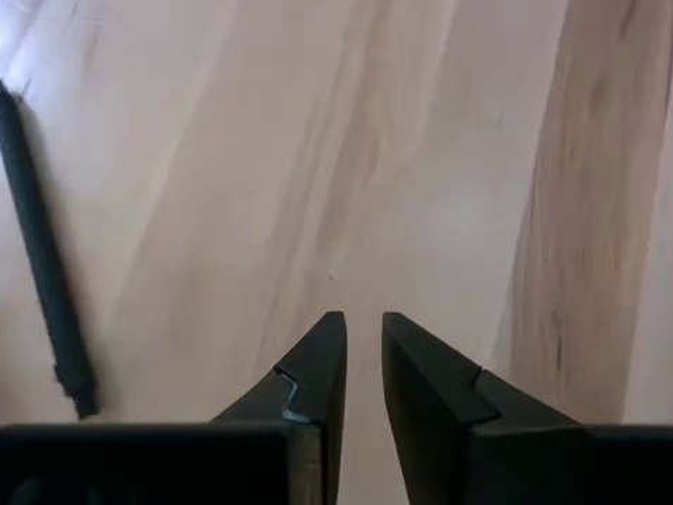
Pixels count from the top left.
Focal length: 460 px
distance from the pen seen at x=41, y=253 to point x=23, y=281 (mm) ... 13
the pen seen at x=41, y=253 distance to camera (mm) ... 165
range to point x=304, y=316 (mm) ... 159
